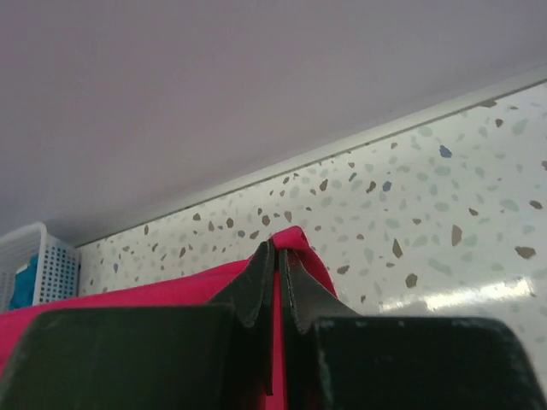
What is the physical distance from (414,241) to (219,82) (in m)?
0.320

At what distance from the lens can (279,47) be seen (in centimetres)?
36.5

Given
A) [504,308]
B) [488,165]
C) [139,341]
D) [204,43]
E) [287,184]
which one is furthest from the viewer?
[287,184]

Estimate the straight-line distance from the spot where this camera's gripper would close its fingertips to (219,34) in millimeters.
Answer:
282

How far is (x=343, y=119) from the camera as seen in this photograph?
0.497 m

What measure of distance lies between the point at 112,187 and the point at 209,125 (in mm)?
245

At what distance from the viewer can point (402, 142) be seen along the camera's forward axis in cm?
48.8

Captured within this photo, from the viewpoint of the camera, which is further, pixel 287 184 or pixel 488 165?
pixel 287 184

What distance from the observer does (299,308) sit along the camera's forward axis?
0.077 metres

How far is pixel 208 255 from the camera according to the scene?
586 mm

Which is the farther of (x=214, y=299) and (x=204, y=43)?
(x=204, y=43)

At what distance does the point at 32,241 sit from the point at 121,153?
36.8cm

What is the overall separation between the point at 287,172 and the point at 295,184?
0.091ft

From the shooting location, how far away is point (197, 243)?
1.980 ft

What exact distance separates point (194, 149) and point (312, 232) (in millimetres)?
222

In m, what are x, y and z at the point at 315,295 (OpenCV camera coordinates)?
(0.009, 0.022, 0.087)

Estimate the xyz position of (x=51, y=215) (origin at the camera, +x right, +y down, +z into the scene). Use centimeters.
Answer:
(-45.7, 1.1, 66.5)

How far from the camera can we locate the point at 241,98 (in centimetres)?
43.0

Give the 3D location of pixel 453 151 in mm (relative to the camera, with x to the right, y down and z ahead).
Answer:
(235, -80, 453)

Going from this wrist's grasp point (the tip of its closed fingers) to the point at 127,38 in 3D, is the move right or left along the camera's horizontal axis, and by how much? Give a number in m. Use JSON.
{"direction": "left", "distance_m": 0.151}

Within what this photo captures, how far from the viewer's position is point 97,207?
651 millimetres

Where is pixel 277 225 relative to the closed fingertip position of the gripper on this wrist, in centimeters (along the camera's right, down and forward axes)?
(-0.3, 0.6, 39.3)

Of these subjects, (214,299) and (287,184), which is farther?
(287,184)

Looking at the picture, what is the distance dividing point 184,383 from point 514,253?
1.509 ft

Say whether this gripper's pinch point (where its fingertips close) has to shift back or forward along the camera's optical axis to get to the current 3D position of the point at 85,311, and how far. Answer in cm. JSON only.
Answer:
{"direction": "back", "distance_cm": 11.5}

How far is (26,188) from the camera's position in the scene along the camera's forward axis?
560mm

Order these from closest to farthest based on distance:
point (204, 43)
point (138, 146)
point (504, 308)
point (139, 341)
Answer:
point (139, 341) → point (204, 43) → point (504, 308) → point (138, 146)
